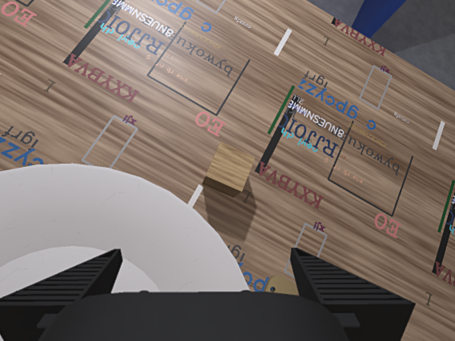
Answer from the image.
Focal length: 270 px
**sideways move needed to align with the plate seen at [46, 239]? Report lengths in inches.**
4.2 in to the left, more or less.

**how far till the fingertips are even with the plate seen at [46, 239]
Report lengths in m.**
Around 0.030 m forward.

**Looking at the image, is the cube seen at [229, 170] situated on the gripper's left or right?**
The cube seen at [229, 170]? right.

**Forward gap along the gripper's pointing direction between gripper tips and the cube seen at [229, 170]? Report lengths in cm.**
Roughly 5.7 cm ahead of the tips.

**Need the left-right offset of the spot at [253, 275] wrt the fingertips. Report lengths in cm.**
About 3.2 cm to the right, I think.

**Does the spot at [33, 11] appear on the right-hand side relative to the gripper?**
no

